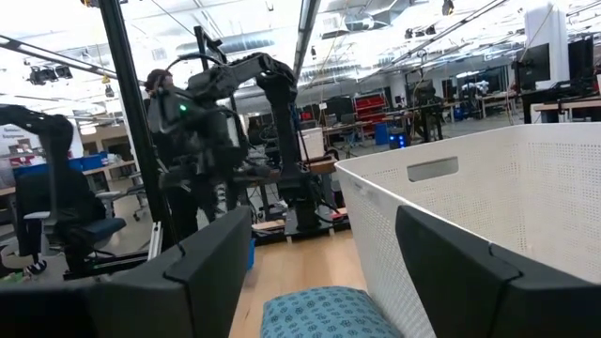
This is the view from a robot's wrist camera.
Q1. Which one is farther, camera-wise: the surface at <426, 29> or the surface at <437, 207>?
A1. The surface at <426, 29>

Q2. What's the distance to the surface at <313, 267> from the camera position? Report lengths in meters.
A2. Around 0.61 meters

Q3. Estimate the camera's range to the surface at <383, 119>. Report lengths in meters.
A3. Around 5.32 meters

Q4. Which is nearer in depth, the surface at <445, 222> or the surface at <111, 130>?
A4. The surface at <445, 222>

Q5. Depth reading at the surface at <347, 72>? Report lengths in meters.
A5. Around 5.45 meters

